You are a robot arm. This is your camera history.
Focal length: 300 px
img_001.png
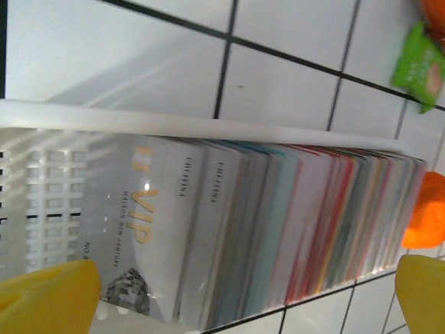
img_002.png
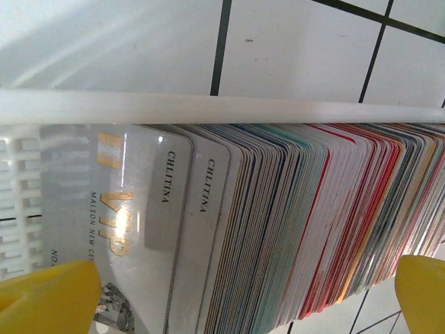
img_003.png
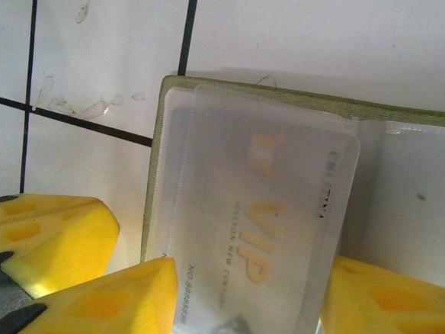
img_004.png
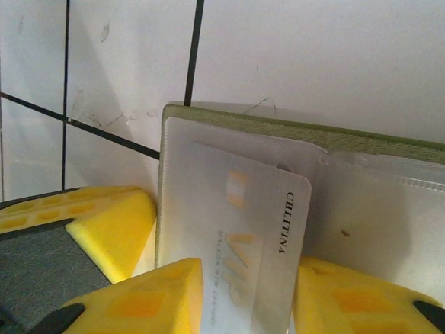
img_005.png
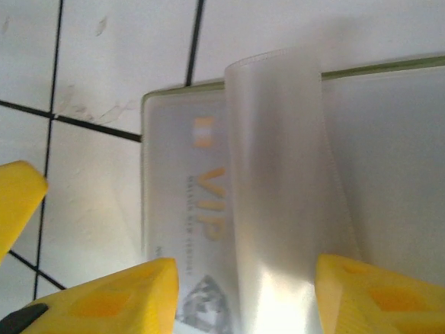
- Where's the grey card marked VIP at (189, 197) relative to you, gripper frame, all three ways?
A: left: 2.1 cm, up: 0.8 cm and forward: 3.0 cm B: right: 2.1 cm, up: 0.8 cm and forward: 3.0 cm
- A
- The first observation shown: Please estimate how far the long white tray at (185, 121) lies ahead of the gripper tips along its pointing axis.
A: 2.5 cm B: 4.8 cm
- B
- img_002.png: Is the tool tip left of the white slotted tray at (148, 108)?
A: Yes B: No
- B
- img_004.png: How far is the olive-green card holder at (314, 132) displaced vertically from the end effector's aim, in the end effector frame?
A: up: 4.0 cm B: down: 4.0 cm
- A
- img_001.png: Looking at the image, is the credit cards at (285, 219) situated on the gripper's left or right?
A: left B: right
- B
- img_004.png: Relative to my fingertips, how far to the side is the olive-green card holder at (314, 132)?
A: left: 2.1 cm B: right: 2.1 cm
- B
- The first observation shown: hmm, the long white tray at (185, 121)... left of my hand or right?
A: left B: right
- A
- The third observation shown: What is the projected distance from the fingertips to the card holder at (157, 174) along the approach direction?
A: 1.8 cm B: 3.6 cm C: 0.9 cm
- B
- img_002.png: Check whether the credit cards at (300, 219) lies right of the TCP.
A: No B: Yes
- B
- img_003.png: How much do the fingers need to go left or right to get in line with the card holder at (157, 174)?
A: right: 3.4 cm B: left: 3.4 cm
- B
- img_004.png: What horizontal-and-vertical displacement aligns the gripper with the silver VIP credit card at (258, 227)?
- right: 0.4 cm and up: 1.1 cm
